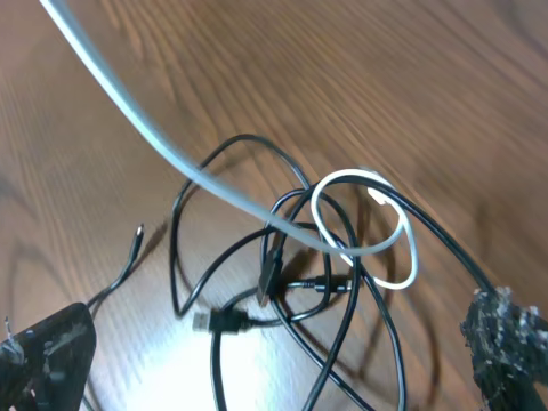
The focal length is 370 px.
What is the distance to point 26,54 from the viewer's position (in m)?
0.445

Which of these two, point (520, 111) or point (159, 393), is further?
point (159, 393)

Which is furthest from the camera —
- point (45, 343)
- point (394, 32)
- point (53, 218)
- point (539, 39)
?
point (53, 218)

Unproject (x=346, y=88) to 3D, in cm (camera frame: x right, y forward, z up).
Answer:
(5.7, 29.2, 9.2)

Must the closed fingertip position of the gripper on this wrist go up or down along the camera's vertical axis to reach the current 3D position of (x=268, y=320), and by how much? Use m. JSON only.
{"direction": "down", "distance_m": 0.047}

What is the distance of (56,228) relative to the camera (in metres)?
0.354

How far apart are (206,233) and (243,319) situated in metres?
0.074

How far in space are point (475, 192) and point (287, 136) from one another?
5.55 inches

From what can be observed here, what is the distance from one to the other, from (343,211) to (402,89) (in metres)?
0.103

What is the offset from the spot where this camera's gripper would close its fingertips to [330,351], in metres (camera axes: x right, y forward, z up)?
(0.038, 0.147, -0.061)

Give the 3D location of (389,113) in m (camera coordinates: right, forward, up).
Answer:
(0.086, 0.275, 0.068)

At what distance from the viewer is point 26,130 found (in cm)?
40.8

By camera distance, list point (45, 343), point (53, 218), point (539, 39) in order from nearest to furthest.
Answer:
point (45, 343) → point (539, 39) → point (53, 218)

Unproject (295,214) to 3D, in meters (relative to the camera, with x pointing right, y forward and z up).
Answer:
(0.016, 0.274, -0.006)

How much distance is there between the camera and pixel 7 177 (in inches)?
15.66

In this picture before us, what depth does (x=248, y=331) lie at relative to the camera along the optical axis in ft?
0.873

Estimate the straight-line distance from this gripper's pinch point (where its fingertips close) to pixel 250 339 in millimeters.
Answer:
181

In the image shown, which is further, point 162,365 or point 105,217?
point 105,217

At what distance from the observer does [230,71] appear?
334mm

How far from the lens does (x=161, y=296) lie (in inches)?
11.69

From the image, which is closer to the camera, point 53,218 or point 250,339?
point 250,339

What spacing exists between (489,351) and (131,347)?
0.277 metres

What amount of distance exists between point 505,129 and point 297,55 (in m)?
0.169

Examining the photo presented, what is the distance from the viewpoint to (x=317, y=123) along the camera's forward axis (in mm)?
292

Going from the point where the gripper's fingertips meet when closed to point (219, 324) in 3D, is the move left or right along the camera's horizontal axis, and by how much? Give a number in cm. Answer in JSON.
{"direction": "left", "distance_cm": 3.9}

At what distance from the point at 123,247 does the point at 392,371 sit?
234 millimetres

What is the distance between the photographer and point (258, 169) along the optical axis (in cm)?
29.8
